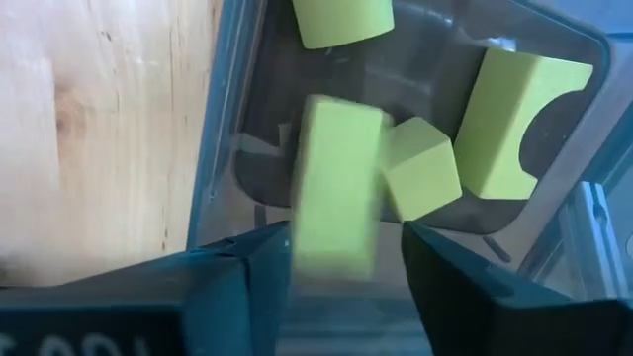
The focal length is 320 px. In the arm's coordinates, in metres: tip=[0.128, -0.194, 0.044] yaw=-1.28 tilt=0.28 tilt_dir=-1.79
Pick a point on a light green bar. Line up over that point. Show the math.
Light green bar: at (337, 188)
Going straight down, the gripper lands at: (341, 222)
Error right in the picture ≈ 0.000 m
Error up in the picture ≈ 0.013 m
Picture right, in the arm's axes = (cos(yaw), sin(yaw)) = (cos(-1.28), sin(-1.28)) = (0.287, -0.958)
Picture up, in the arm's axes = (-sin(yaw), cos(yaw)) = (0.958, 0.287)
Move = error right × picture right + error up × picture up = 0.000 × (0.287, -0.958) + 0.013 × (0.958, 0.287) = (0.012, 0.004) m
Target = tip + move = (0.128, -0.194) + (0.012, 0.004) = (0.140, -0.190) m
Length of the move = √(0.012² + 0.004²) = 0.013 m
Already lined up (within 0.02 m)? 0.013 < 0.02, so yes
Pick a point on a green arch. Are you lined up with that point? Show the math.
Green arch: at (522, 125)
Going straight down, the gripper lands at: (341, 222)
Error right in the picture ≈ 0.075 m
Error up in the picture ≈ 0.030 m
Picture right, in the arm's axes = (cos(yaw), sin(yaw)) = (cos(-1.28), sin(-1.28)) = (0.287, -0.958)
Picture up, in the arm's axes = (-sin(yaw), cos(yaw)) = (0.958, 0.287)
Move = error right × picture right + error up × picture up = 0.075 × (0.287, -0.958) + 0.030 × (0.958, 0.287) = (0.050, -0.063) m
Target = tip + move = (0.128, -0.194) + (0.050, -0.063) = (0.178, -0.257) m
Length of the move = √(0.050² + (-0.063)²) = 0.080 m
Lined up (within 0.02 m)? 0.080 ≥ 0.02, so no
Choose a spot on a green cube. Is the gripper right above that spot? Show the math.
Green cube: at (423, 180)
Going straight down, the gripper lands at: (341, 222)
Error right in the picture ≈ 0.037 m
Error up in the picture ≈ 0.008 m
Picture right, in the arm's axes = (cos(yaw), sin(yaw)) = (cos(-1.28), sin(-1.28)) = (0.287, -0.958)
Picture up, in the arm's axes = (-sin(yaw), cos(yaw)) = (0.958, 0.287)
Move = error right × picture right + error up × picture up = 0.037 × (0.287, -0.958) + 0.008 × (0.958, 0.287) = (0.018, -0.033) m
Target = tip + move = (0.128, -0.194) + (0.018, -0.033) = (0.146, -0.227) m
Length of the move = √(0.018² + (-0.033)²) = 0.038 m
Lined up (within 0.02 m)? 0.038 ≥ 0.02, so no
